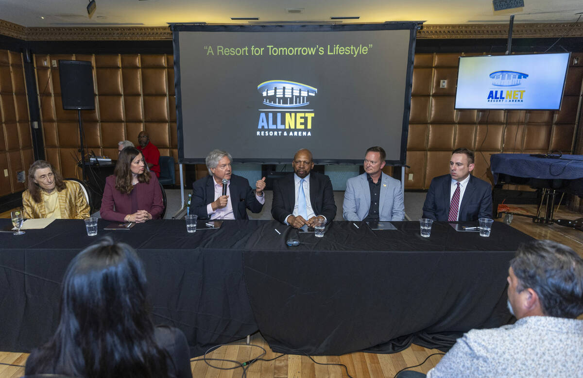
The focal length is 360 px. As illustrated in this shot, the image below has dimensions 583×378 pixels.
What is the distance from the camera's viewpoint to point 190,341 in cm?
225

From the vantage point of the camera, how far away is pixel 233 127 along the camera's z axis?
5.05 m

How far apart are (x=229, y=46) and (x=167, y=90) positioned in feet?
7.51

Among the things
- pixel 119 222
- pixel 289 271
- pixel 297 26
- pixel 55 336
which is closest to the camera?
pixel 55 336

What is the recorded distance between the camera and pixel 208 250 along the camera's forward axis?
2.13 metres

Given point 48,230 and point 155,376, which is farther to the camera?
point 48,230

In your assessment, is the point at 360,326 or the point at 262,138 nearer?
the point at 360,326

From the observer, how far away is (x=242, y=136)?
16.7 feet

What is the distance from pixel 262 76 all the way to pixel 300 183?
7.42ft

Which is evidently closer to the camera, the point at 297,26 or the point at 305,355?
the point at 305,355

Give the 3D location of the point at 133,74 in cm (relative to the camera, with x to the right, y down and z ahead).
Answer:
(-291, -211, 657)

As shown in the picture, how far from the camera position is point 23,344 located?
221 cm

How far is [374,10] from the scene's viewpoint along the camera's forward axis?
5.30 meters

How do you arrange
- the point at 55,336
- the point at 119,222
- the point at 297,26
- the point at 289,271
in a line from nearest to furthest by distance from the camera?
the point at 55,336
the point at 289,271
the point at 119,222
the point at 297,26

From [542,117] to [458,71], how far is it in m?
1.85

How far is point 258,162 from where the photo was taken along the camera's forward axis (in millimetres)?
5141

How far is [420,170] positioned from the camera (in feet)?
22.2

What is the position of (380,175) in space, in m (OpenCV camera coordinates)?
(0.82, -0.12, 3.28)

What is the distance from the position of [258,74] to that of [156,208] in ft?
8.50

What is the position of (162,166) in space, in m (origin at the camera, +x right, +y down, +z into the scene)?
(-2.33, -0.40, 6.44)

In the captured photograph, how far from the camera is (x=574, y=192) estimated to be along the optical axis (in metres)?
4.39

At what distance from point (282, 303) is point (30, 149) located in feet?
22.4

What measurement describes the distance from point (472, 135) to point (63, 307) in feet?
22.7
